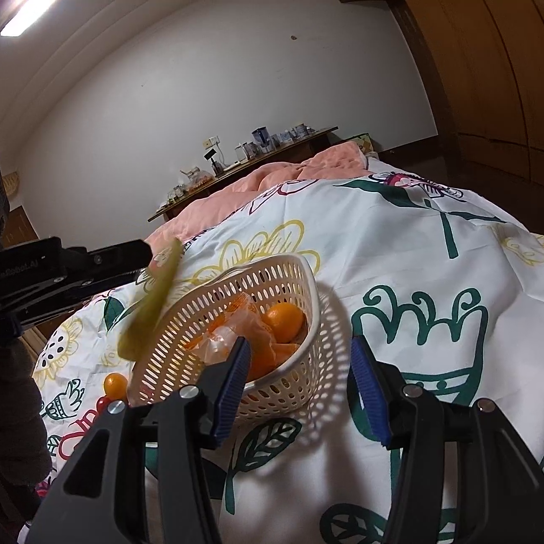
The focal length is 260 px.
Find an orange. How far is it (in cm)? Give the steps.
Position in the image: (283, 318)
Edge pixels: (275, 304), (295, 336)
Apparent span = √((295 - 275)² + (336 - 304)²) = 38 px
Real span ≈ 3.5 cm
Depth = focal length × real span / apparent span = 260 × 3.5 / 38 = 23.9 cm
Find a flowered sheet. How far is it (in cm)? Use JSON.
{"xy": [478, 306], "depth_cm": 13.2}
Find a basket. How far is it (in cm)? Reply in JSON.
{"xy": [278, 278], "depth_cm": 25.7}
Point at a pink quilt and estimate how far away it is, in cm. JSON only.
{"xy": [343, 161], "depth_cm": 104.6}
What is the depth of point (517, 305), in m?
0.13
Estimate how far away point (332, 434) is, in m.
0.12
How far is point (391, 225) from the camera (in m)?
0.24
